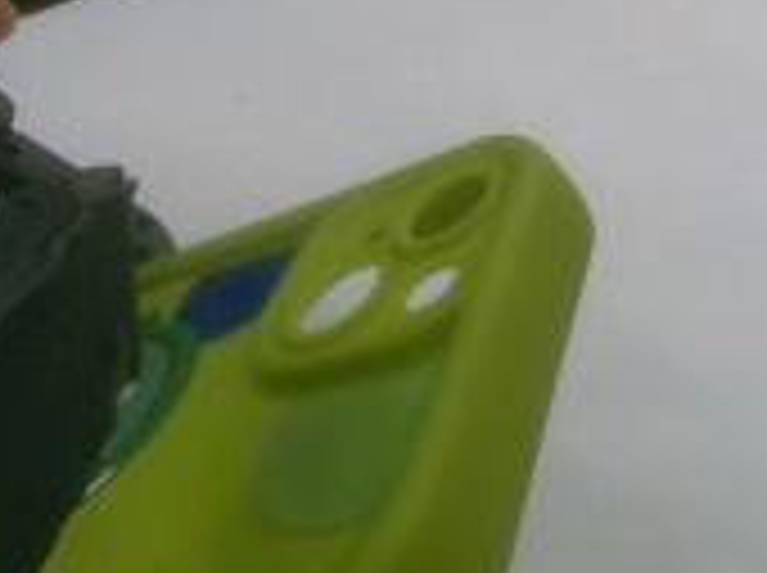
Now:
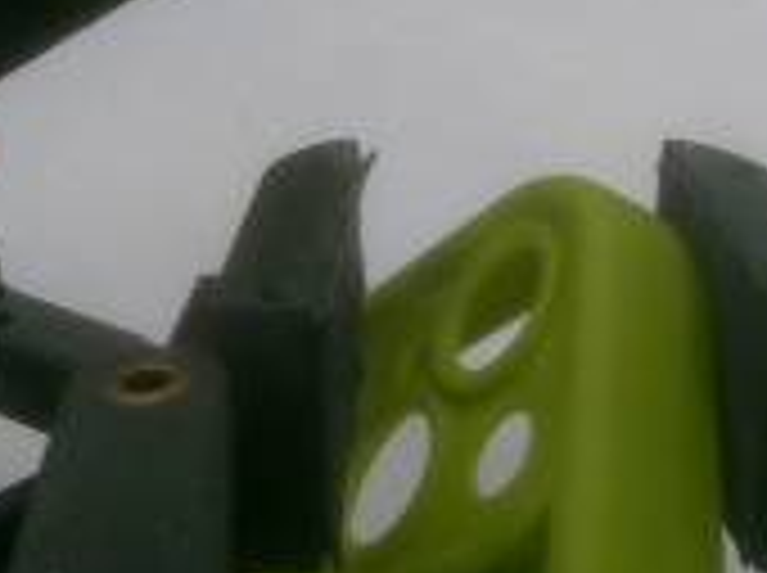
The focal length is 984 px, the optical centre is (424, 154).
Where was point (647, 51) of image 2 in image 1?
[612, 106]
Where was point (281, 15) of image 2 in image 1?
[284, 15]
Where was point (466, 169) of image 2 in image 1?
hidden
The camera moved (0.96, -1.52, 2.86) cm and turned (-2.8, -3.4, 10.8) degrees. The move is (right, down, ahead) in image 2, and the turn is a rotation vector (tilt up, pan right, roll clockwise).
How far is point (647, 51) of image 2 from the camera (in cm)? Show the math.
Match in image 1: (612, 106)
Lens distortion: small
With the camera's turn undone = (612, 106) rotated by (2.8, 3.4, -10.8) degrees = (657, 16)
Parallax in y = 16 - 51 = -35 px
Pixels from centre = 16 - 154 = -138 px
Depth = (focal length * move down - pixels from centre * move ahead) / parallax = (984 * (-1.52) - (-138) * 2.86) / (-35) = (-1495.68 - (-394.68)) / (-35) = -1101 / (-35) = 31.5 cm
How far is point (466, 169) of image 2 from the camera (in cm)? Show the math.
Match in image 1: hidden, so can't triangulate
Estimated depth ~ 29.5 cm
